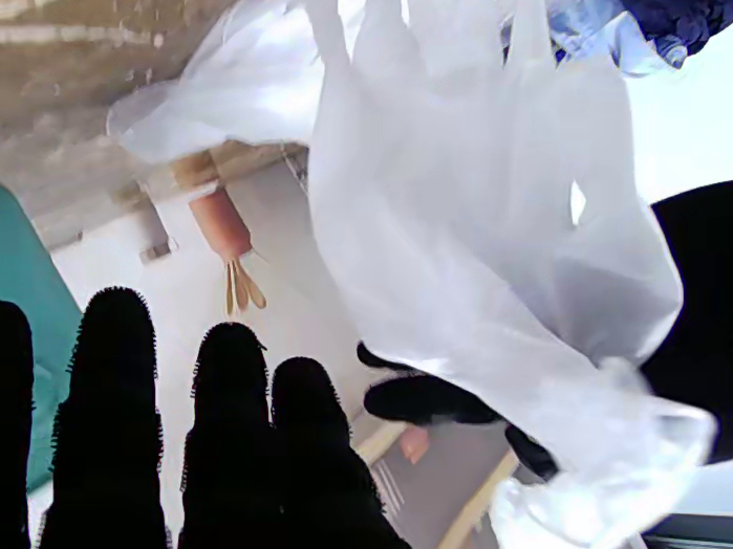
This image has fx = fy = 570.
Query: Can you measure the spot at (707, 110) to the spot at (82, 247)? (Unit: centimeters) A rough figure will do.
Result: ~120 cm.
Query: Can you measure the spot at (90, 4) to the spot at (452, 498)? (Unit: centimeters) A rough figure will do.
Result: ~92 cm.
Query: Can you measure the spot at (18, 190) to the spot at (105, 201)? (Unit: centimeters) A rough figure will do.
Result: ~16 cm.
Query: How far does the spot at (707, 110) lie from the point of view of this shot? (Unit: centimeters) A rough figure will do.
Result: ~128 cm.
